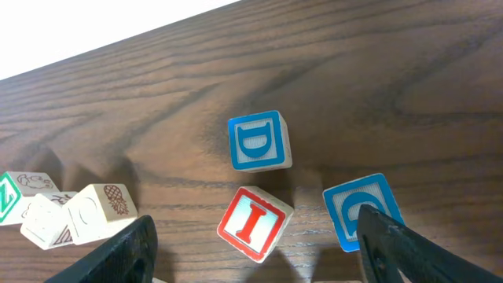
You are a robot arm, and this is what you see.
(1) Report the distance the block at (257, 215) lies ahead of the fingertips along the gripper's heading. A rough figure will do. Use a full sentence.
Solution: Along the gripper's pointing direction, the block at (257, 215) lies ahead of the fingertips by 3 centimetres.
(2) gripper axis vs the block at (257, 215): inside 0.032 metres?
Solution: yes
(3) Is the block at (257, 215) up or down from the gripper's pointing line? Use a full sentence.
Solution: In the gripper's frame, pointing straight at the block at (257, 215) requires the gripper to move down.
